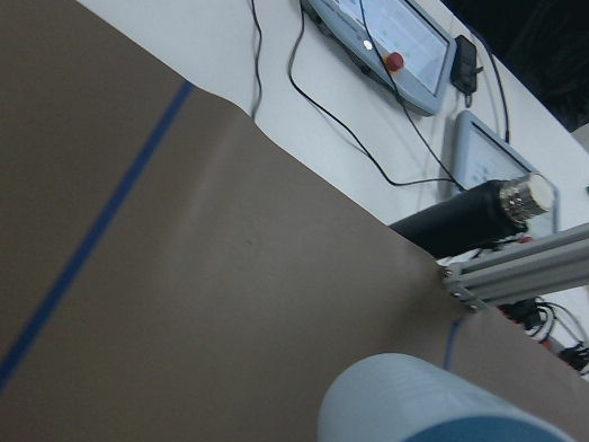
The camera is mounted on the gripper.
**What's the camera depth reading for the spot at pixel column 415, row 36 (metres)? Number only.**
0.917

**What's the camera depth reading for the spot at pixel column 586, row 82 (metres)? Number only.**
1.467

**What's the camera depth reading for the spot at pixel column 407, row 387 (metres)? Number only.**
0.194

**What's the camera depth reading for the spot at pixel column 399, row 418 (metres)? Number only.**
0.177

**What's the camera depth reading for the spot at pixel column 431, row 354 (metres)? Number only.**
0.565

